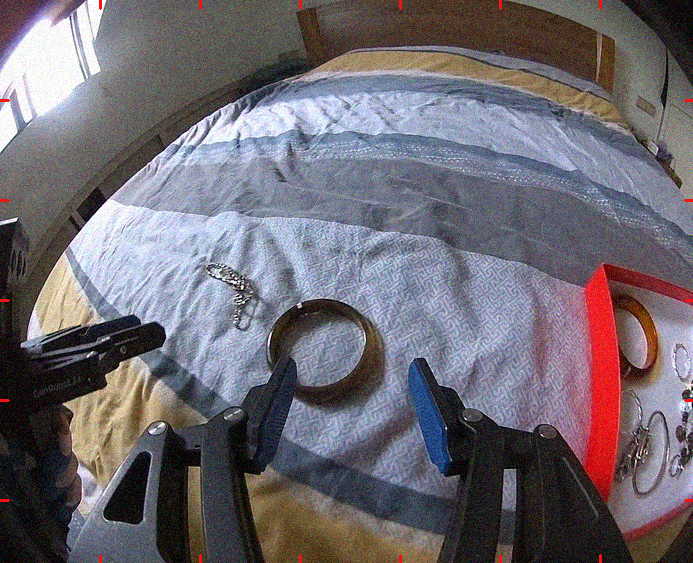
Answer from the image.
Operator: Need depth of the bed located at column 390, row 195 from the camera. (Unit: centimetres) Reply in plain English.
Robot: I'd estimate 27.0 cm.
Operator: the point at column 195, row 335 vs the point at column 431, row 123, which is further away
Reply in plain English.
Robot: It's the point at column 431, row 123.
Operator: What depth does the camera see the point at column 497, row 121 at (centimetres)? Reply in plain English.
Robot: Somewhere near 40.7 cm.
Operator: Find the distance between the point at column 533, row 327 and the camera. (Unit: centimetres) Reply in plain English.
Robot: About 16.1 cm from the camera.
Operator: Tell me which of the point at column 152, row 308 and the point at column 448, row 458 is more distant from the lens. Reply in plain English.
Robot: The farther one is the point at column 152, row 308.
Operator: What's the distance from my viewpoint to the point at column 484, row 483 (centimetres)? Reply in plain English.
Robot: 4.8 cm or so.
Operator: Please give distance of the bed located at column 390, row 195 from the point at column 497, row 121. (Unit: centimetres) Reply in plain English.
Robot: 38.8 cm
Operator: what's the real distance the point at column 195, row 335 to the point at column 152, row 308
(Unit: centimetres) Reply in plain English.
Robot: Roughly 8.9 cm in a straight line.
